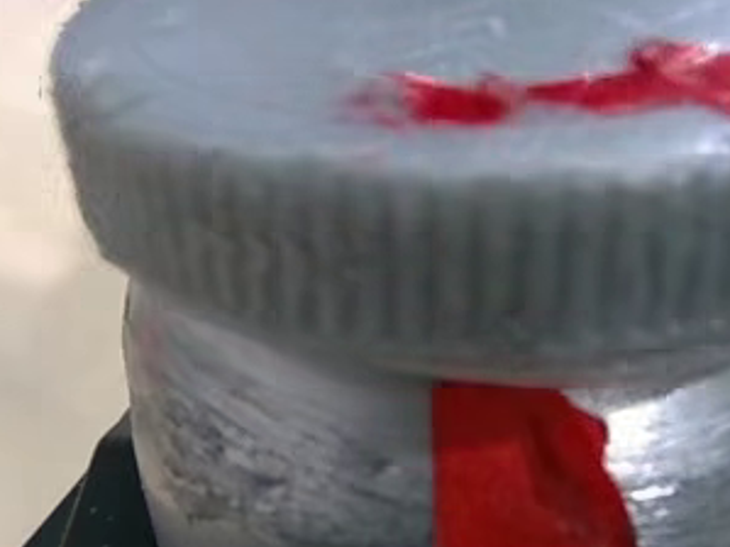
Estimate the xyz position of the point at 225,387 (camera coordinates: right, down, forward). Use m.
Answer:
(-0.008, 0.006, 0.054)

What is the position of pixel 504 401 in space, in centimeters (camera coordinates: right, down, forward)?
(0.7, 0.7, 5.1)

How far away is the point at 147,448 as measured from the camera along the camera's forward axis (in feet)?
0.20

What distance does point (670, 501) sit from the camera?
5.3 cm

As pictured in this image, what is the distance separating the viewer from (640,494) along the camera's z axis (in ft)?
0.17

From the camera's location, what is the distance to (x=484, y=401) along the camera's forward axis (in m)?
0.05

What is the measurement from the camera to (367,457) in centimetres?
5.2

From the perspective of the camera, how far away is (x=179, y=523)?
5.9 centimetres

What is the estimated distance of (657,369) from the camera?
5.2 centimetres

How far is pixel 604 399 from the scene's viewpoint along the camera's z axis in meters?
0.05

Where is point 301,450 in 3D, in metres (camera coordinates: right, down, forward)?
(-0.004, 0.010, 0.053)

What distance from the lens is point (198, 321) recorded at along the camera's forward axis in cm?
5.4
